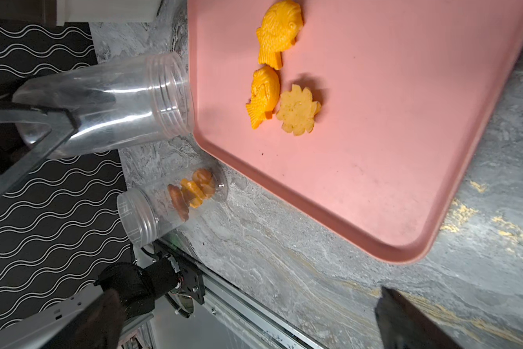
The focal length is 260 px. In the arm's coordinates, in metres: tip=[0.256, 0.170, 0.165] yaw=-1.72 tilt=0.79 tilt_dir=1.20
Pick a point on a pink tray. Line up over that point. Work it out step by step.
Pink tray: pixel (421, 1)
Spot straight below the gripper: (396, 181)
Offset right in the image: about -0.002 m
Offset up in the image: about 0.114 m
Image right, in the arm's axes = (cos(yaw), sin(yaw)) = (cos(-1.72), sin(-1.72)) = (-0.149, -0.989)
Image up, in the arm's axes = (-sin(yaw), cos(yaw)) = (0.989, -0.149)
Move = offset right * image right + offset up * image up = -0.002 * (-0.149, -0.989) + 0.114 * (0.989, -0.149) = (0.113, -0.015) m
New position = tip + move = (0.256, 0.170) + (0.113, -0.015) = (0.369, 0.155) m
Distance to move = sqrt(0.113^2 + (-0.015)^2) = 0.114 m
Lined up before the move (within 0.02 m)? 0.114 >= 0.02, so no
